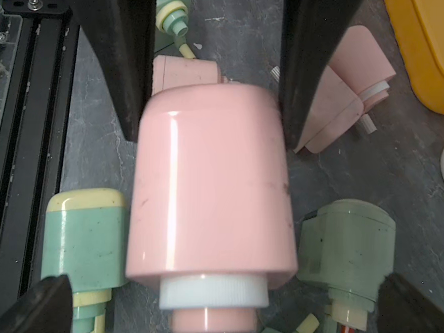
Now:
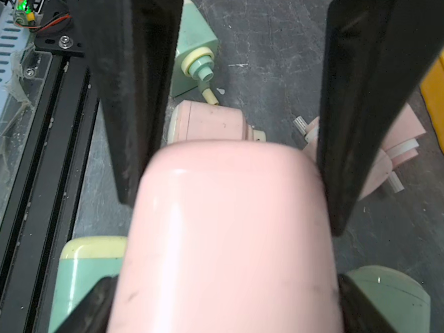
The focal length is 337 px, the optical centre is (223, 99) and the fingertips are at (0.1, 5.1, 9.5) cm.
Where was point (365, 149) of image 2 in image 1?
[308, 83]
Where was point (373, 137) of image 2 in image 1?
[314, 71]
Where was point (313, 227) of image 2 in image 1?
[270, 143]
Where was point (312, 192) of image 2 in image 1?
[270, 118]
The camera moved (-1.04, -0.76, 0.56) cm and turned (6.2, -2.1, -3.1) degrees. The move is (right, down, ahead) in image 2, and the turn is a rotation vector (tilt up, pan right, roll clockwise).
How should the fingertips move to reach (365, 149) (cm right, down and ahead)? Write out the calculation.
Same point in image 1: (308, 83)
Lens distortion: small
With the camera's turn undone = (308, 83) rotated by (-6.2, 2.1, 3.1) degrees = (321, 125)
Shift in x = 321 − 365 = -44 px
Pixels from centre = 321 − 223 = 98 px
Depth = (focal length × move right − pixels from centre × move ahead) ÷ shift = (337 × (-1.04) − 98 × 0.56) ÷ (-44) = (-350.48 − 54.88) ÷ (-44) = -405.36 ÷ (-44) = 9.2 cm
Right of the camera = (x − centre x) × depth ÷ focal length = (365 − 223) × 9.2 ÷ 337 = 3.9 cm
Down from the camera = (y − centre y) × depth ÷ focal length = (149 − 99) × 9.2 ÷ 337 = 1.4 cm
Offset = (right, down, depth) − fingertips = (3.9, 1.4, 9.2) − (0.1, 5.1, 9.5) = (3.8, -3.7, -0.3) cm
Would the fingertips close on that exact spot? no
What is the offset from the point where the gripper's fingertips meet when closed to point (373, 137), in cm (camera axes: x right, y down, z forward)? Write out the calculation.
Same point in image 1: (314, 71)
Lens distortion: small
With the camera's turn undone = (314, 71) rotated by (-6.2, 2.1, 3.1) degrees = (328, 113)
Shift in x = 328 − 373 = -45 px
Pixels from centre = 328 − 223 = 105 px
Depth = (focal length × move right − pixels from centre × move ahead) ÷ shift = (337 × (-1.04) − 105 × 0.56) ÷ (-45) = (-350.48 − 58.8) ÷ (-45) = -409.28 ÷ (-45) = 9.1 cm
Right of the camera = (x − centre x) × depth ÷ focal length = (373 − 223) × 9.1 ÷ 337 = 4.1 cm
Down from the camera = (y − centre y) × depth ÷ focal length = (137 − 99) × 9.1 ÷ 337 = 1.0 cm
Offset = (right, down, depth) − fingertips = (4.1, 1.0, 9.1) − (0.1, 5.1, 9.5) = (4.0, -4.1, -0.4) cm
Would the fingertips close on that exact spot? no
